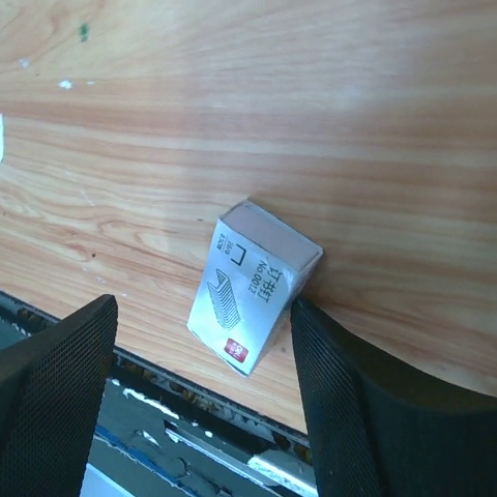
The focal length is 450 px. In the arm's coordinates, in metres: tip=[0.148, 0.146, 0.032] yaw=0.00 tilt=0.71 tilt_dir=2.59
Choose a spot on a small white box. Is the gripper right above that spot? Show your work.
Small white box: at (262, 259)
Where the gripper would land: (210, 298)
Error right in the picture ≈ 0.019 m
Error up in the picture ≈ 0.022 m
Picture right, in the arm's axes = (cos(yaw), sin(yaw)) = (cos(0.00), sin(0.00)) = (1.000, 0.000)
Picture up, in the arm's axes = (-sin(yaw), cos(yaw)) = (0.000, 1.000)
Move = error right × picture right + error up × picture up = 0.019 × (1.000, 0.000) + 0.022 × (0.000, 1.000) = (0.019, 0.022) m
Goal = tip + move = (0.148, 0.146) + (0.019, 0.022) = (0.167, 0.168) m
Distance to move = √(0.019² + 0.022²) = 0.029 m
Lined up (within 0.02 m)? 0.029 ≥ 0.02, so no
